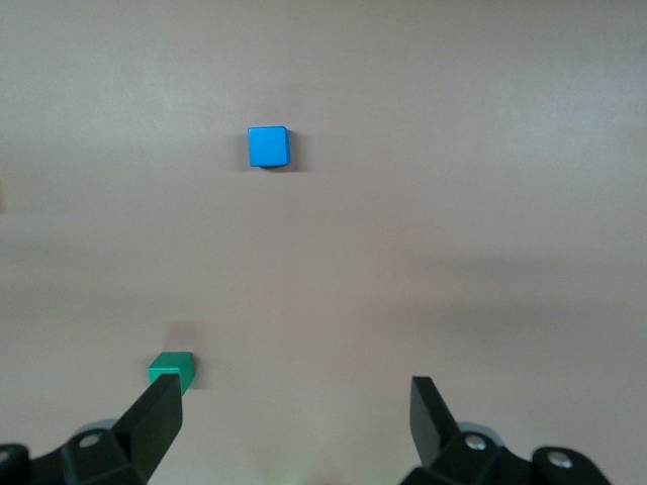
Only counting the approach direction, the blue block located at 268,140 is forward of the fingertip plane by 36 cm.
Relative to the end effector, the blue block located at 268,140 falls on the left.
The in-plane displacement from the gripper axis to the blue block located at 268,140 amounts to 6 cm left and 15 cm up.
